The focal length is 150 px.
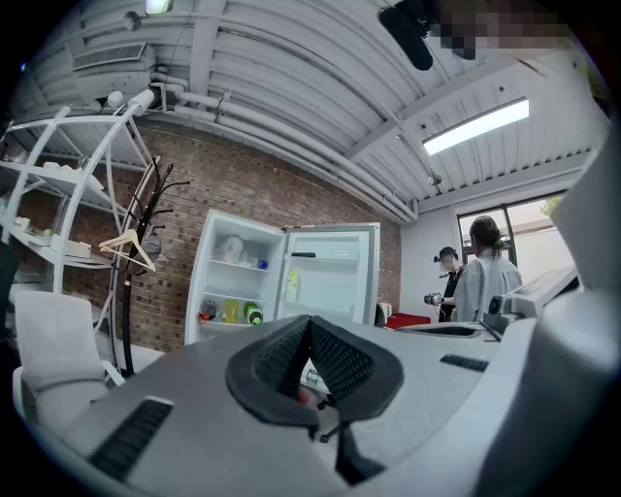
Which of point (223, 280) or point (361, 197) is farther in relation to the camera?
point (361, 197)

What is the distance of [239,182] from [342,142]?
1.364 meters

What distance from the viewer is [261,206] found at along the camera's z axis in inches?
54.75

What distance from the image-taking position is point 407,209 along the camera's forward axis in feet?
7.483

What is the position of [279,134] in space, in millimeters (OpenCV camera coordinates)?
(-316, -1169, 1280)

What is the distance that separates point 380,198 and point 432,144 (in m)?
1.137

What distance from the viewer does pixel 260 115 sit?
1.012 metres

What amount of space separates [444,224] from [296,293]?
3009mm

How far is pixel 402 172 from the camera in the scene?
193.9 cm

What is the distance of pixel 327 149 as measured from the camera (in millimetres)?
1365

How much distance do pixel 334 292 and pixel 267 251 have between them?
0.668 meters

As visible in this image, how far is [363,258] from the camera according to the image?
2.003 feet

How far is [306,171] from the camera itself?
1.753 meters

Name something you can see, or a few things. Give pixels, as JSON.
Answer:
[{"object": "coat rack", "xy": [127, 303]}]

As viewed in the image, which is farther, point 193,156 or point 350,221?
point 350,221

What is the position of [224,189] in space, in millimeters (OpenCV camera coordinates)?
(-802, -538, 1204)

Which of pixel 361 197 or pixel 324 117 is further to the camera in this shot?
pixel 361 197

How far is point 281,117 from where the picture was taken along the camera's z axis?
1.322 m
